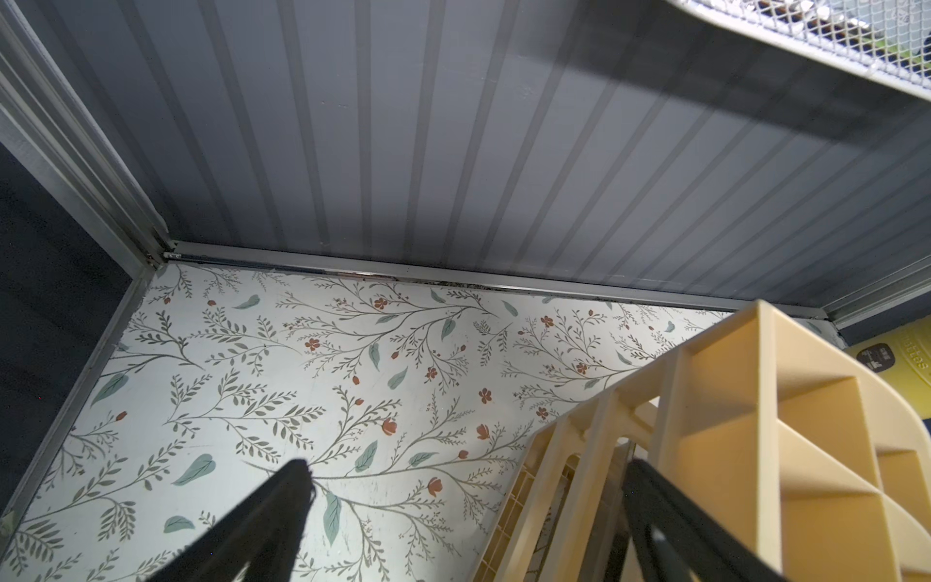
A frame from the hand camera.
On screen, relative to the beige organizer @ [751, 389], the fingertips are lower.
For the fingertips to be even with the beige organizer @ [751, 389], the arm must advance 4.5 cm.
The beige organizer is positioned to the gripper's right.
